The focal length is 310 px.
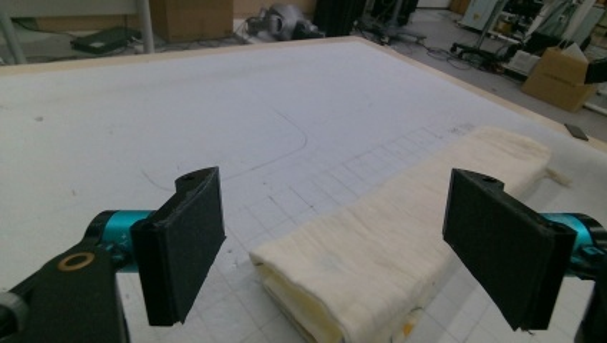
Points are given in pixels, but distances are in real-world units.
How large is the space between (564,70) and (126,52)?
3090mm

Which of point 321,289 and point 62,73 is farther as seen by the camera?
point 62,73

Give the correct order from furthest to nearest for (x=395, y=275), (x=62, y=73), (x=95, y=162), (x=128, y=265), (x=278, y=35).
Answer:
(x=278, y=35)
(x=62, y=73)
(x=95, y=162)
(x=395, y=275)
(x=128, y=265)

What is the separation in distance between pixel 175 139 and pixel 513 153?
12.42 inches

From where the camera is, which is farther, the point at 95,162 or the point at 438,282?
the point at 95,162

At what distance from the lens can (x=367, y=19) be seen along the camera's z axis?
11.068 ft

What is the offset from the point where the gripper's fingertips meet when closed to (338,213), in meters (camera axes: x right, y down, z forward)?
(0.012, 0.021, 0.084)

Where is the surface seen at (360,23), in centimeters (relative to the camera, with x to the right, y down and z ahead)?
(61.9, -158.0, 331.9)

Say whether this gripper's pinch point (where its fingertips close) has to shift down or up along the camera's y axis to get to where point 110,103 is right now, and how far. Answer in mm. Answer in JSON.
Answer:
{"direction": "up", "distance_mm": 69}

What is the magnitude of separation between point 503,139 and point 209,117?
294mm

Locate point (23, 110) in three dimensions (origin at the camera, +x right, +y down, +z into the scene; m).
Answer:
(-0.232, -0.050, 0.255)

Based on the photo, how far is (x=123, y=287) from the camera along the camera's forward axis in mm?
153

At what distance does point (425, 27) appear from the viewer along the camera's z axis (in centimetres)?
379.1

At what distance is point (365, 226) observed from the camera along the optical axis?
0.191 meters

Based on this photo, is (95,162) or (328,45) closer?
(95,162)

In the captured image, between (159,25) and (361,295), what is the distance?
8.047 ft

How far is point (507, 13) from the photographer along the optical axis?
3414mm

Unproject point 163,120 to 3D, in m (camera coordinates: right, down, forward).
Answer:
(-0.125, -0.045, 0.278)

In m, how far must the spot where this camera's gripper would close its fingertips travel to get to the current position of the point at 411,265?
0.090

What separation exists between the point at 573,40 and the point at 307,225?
141.30 inches

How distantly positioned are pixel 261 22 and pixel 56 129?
241.8 cm

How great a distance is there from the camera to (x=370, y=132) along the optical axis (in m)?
0.332

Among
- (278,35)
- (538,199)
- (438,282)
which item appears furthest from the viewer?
(278,35)

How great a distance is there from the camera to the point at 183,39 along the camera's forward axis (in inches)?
85.97

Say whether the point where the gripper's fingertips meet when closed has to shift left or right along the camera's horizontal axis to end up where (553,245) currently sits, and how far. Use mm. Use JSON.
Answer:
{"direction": "right", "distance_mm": 39}

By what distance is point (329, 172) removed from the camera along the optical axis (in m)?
0.263

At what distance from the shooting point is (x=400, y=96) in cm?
43.2
